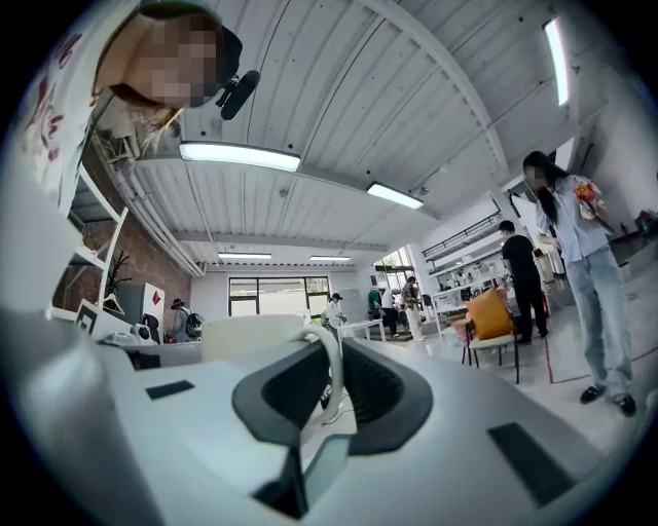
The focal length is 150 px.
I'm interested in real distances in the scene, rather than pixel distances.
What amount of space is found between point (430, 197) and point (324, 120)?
8.607ft

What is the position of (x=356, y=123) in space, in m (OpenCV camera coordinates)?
(0.261, -1.579, 1.413)

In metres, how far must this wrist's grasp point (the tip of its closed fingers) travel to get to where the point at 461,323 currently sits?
2.230

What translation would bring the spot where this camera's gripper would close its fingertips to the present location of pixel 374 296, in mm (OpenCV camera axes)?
(1497, 1205, 5290)

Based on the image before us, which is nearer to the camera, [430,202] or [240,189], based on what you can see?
[240,189]

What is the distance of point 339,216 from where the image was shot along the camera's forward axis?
3.123 m

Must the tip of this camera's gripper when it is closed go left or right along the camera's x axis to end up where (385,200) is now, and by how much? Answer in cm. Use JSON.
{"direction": "right", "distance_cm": 101.4}

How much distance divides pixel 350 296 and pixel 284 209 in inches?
150.24

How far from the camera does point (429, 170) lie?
2134 millimetres

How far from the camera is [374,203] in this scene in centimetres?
288.1

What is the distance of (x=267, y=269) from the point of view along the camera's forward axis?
4983mm

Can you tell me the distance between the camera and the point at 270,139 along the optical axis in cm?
143.2

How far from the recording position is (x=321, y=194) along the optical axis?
245.9 centimetres

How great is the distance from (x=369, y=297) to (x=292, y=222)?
398.2cm

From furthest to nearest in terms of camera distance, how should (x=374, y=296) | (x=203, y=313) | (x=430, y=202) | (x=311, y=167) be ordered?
(x=374, y=296) → (x=203, y=313) → (x=430, y=202) → (x=311, y=167)

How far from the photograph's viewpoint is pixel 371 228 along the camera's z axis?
369.0cm

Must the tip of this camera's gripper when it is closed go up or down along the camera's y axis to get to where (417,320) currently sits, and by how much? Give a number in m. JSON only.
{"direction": "down", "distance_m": 1.352}

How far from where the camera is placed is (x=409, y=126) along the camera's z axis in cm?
144.3

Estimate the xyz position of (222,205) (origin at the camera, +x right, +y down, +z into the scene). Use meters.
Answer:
(-1.881, -0.946, 2.215)

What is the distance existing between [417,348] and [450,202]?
11.087 feet

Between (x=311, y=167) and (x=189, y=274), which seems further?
(x=189, y=274)

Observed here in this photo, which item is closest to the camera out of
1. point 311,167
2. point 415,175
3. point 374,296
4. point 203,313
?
point 311,167

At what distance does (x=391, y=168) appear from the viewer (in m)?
2.097

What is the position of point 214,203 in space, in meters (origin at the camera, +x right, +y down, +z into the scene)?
(-1.990, -0.966, 2.124)

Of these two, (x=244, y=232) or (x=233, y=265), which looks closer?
(x=244, y=232)

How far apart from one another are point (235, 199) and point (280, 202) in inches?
29.09

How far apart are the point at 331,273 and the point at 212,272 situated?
4.020m
